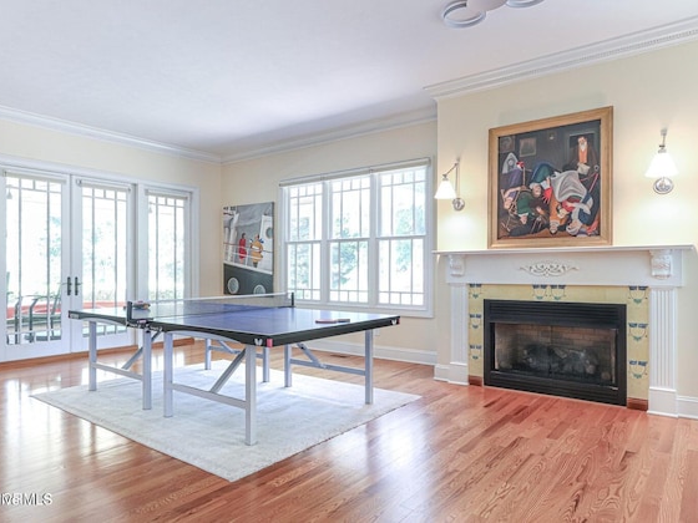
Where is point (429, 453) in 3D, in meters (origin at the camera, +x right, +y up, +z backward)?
(0.47, -1.13, -2.81)

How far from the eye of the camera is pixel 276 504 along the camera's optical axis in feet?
7.23

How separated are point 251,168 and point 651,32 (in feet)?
16.9

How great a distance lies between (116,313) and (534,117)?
3.93 metres

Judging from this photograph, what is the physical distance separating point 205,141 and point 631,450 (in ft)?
19.5

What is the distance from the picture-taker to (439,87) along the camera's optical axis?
182 inches

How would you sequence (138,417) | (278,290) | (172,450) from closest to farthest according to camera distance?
(172,450) → (138,417) → (278,290)

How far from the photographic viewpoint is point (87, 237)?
19.7 ft

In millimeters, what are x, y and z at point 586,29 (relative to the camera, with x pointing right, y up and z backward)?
(1735, 1700, -3529)

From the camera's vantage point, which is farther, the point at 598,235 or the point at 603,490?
the point at 598,235

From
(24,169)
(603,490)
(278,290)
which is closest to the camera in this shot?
(603,490)

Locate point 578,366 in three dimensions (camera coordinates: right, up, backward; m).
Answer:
(1.92, -0.88, -4.04)

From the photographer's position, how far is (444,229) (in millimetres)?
4694

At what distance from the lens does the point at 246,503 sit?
2210mm

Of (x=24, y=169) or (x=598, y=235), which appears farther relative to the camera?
(x=24, y=169)

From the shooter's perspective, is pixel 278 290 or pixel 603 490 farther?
pixel 278 290

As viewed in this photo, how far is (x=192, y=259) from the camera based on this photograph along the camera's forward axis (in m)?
7.14

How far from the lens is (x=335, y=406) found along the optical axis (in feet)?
12.3

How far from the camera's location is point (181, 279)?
7018 mm

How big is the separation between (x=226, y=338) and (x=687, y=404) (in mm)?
3335

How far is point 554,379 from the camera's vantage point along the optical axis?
408 centimetres

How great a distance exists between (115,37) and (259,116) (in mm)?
2090

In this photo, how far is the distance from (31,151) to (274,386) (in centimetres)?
400
